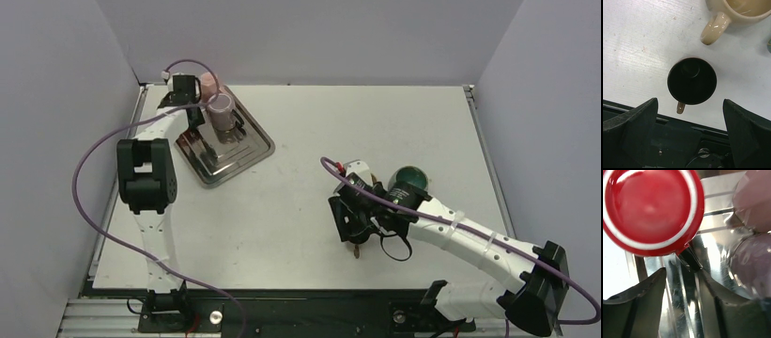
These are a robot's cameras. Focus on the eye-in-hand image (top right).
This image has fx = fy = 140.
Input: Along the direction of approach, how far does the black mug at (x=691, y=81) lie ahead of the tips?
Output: 8.7 cm
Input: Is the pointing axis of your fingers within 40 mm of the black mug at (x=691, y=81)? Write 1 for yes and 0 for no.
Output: 0
